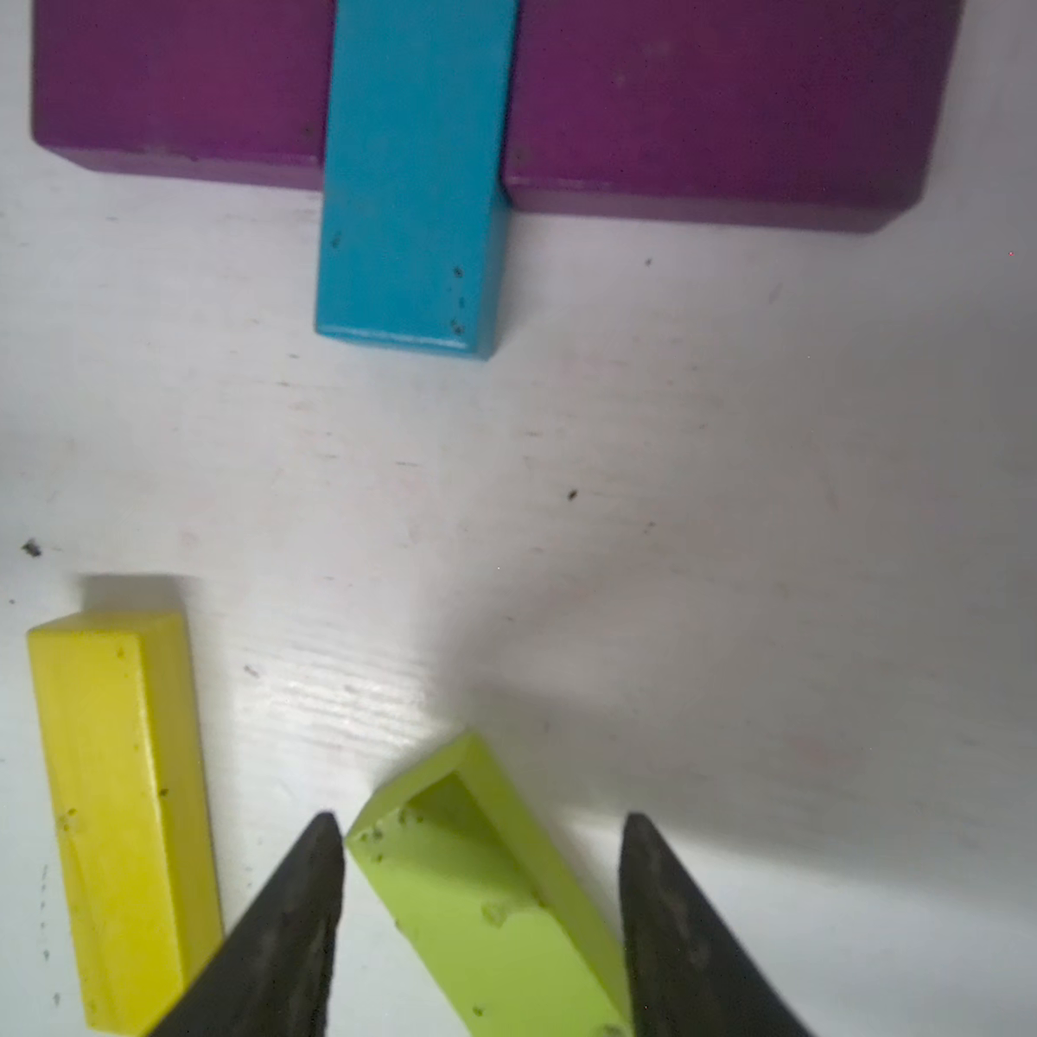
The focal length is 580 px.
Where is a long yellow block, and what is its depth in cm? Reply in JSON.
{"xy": [111, 660], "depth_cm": 11.9}
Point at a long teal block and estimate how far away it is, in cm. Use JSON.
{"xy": [422, 55], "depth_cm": 9.3}
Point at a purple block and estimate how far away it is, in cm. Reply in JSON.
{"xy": [174, 88], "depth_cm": 10.2}
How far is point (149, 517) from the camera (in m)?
0.127
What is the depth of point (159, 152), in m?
0.105
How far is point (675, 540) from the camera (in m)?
0.107
